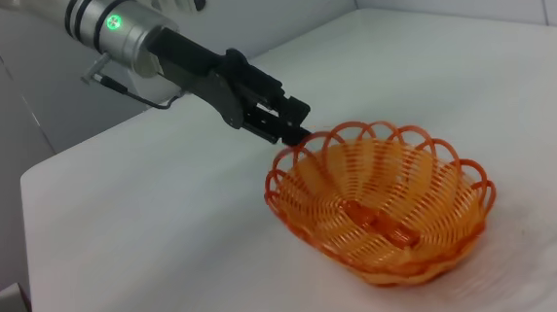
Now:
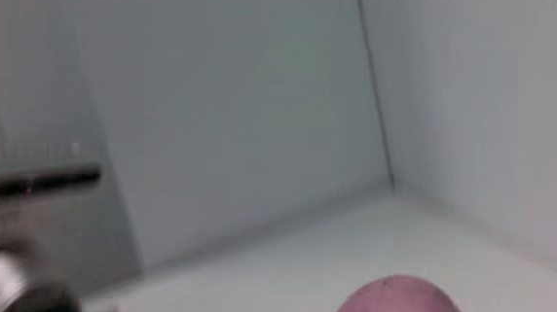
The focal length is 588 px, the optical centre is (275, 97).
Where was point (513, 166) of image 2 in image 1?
out of view
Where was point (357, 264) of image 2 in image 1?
[329, 66]
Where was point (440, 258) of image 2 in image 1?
[398, 45]
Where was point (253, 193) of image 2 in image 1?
[229, 32]
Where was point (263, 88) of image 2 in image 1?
out of view
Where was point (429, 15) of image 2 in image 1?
out of view
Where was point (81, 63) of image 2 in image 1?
out of view
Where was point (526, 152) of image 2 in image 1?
out of view
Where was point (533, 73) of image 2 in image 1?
out of view
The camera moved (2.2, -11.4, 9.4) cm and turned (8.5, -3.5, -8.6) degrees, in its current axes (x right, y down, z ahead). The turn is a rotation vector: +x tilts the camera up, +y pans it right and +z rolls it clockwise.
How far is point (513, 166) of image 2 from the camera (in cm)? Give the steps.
In image 1: out of view, so can't triangulate
Estimated depth ≈ 65.7 cm
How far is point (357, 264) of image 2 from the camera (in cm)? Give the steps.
In image 1: (329, 66)
Lens distortion: small
Corrected for the turn = (329, 66) rotated by (-8.5, 3.5, 8.6) degrees = (363, 165)
Parallax in y = 165 - 264 = -99 px
Pixels from centre = 165 - 97 = 68 px
Depth = (focal length * move down - pixels from centre * move ahead) / parallax = (588 * (-11.4) - 68 * 9.4) / (-99) = (-6703.2 - 639.2) / (-99) = -7342.4 / (-99) = 74.2 cm
